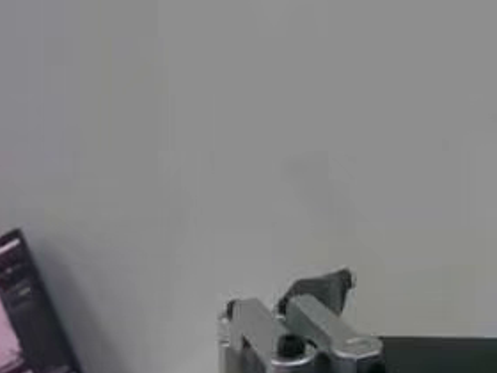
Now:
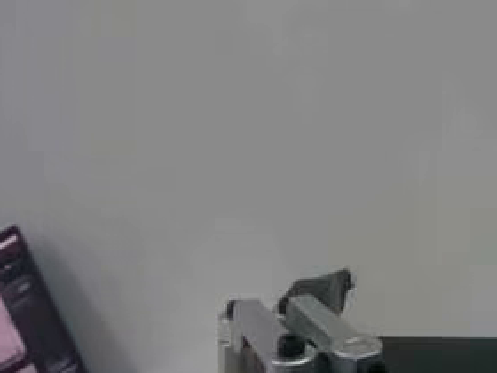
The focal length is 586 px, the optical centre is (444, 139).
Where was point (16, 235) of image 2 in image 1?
[19, 238]
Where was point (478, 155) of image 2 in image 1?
[489, 168]
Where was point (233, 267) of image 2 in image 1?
[237, 276]
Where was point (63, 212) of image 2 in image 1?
[66, 216]
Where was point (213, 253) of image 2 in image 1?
[217, 261]
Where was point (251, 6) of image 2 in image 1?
[263, 12]
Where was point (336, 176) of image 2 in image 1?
[344, 187]
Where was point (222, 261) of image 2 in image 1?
[226, 271]
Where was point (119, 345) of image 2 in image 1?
[119, 353]
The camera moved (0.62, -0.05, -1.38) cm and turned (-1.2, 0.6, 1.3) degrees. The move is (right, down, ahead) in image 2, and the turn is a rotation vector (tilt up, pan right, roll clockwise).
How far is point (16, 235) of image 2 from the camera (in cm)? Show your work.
Same point in image 1: (19, 238)
Lens distortion: too large to triangulate
Depth ≈ 75.7 cm
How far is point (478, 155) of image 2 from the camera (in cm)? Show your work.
Same point in image 1: (489, 168)
Lens distortion: small
Without the rotation = (489, 168) rotated by (1.2, -0.6, -1.3) degrees = (483, 155)
Parallax in x = 483 - 478 = 5 px, too small to triangulate
Depth ≈ 72.3 cm
